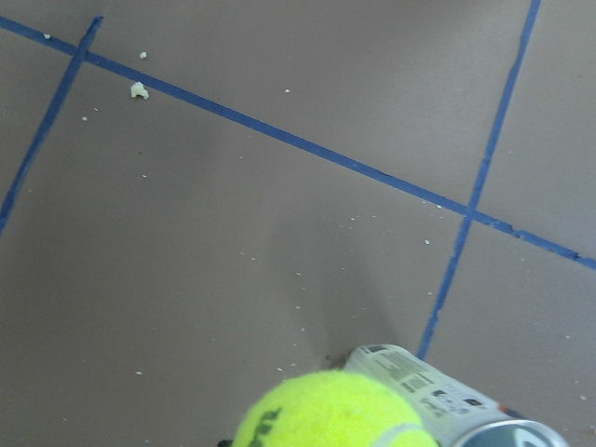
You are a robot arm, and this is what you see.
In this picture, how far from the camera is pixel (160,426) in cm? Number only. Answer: 38.4
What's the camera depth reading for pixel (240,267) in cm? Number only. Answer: 40.1
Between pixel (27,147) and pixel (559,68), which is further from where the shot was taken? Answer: pixel (559,68)
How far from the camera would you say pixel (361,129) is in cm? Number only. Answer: 42.4
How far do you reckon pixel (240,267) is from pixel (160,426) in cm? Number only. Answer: 15.6
